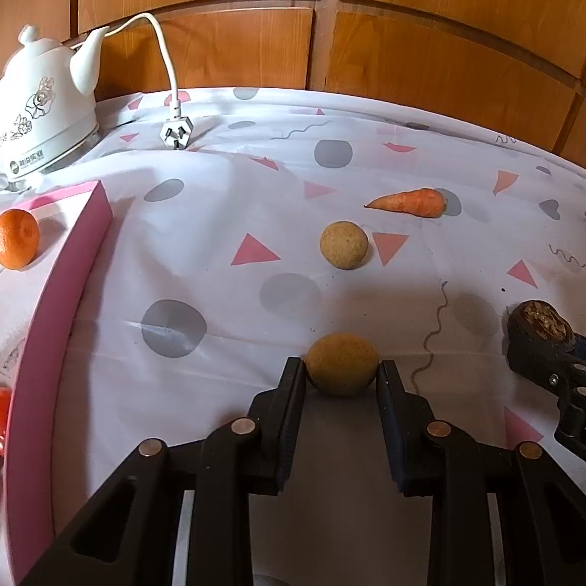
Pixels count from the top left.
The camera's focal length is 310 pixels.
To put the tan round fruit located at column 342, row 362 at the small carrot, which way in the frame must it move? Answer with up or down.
up

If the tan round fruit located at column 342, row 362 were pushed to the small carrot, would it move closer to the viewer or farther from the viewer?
farther

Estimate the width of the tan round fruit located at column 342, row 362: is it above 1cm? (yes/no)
yes

